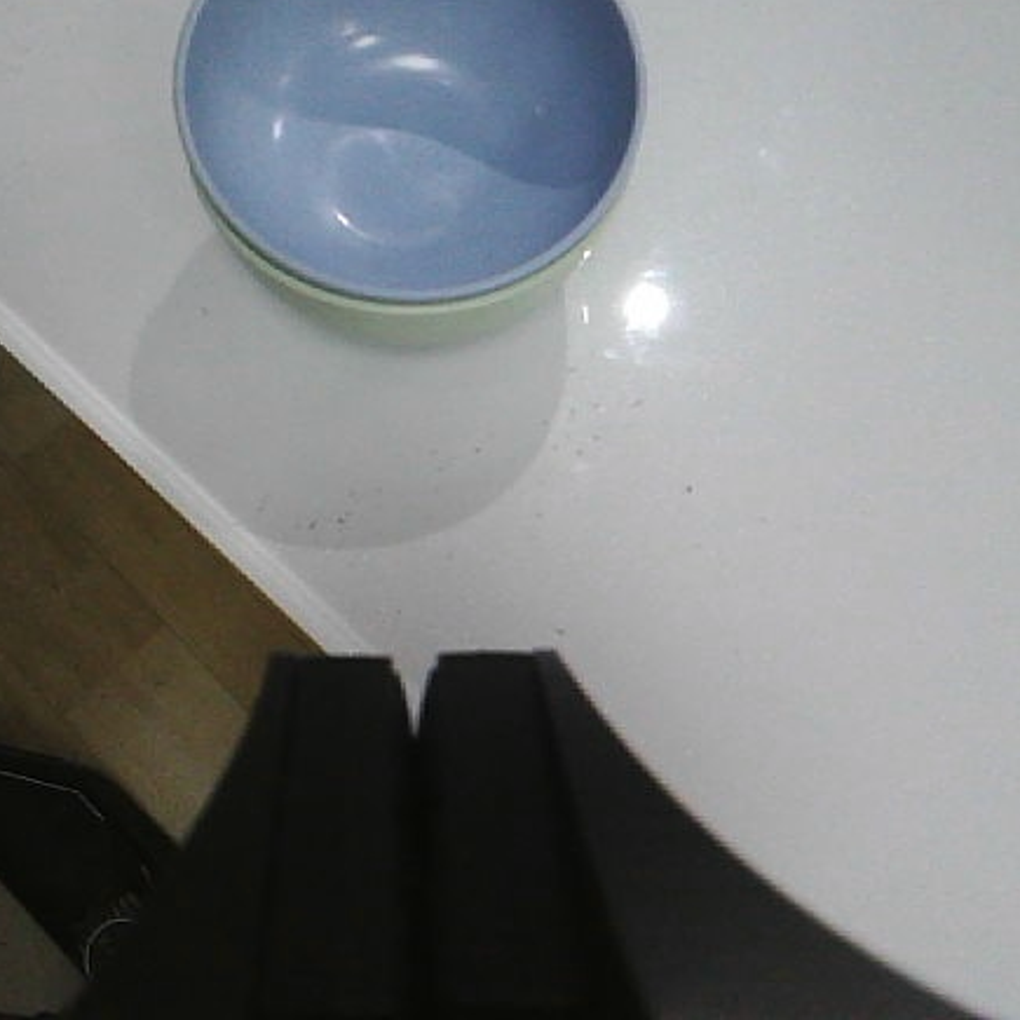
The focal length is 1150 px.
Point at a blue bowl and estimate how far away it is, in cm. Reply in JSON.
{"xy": [409, 69], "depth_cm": 38.6}
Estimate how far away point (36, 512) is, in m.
1.208
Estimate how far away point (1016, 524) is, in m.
0.348
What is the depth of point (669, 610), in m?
0.337
